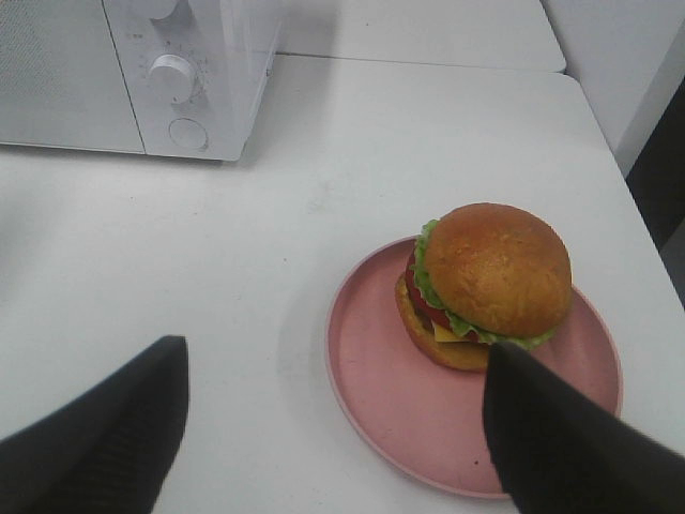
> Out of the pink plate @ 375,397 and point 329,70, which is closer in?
When the pink plate @ 375,397 and point 329,70 are compared by distance to the camera, the closer is the pink plate @ 375,397.
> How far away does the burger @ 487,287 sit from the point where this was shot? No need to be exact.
The burger @ 487,287 appears at a camera distance of 34 cm.
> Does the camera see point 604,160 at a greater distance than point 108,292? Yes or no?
yes
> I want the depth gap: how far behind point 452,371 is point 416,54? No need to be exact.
From the camera, point 416,54 is more distant than point 452,371 by 31 cm.
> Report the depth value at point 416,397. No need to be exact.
The z-distance from the camera to point 416,397 is 37 cm.
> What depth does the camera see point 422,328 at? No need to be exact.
The distance between the lens and point 422,328 is 38 cm.
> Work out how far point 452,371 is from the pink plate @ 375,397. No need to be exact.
Point 452,371 and the pink plate @ 375,397 sit about 6 cm from each other.
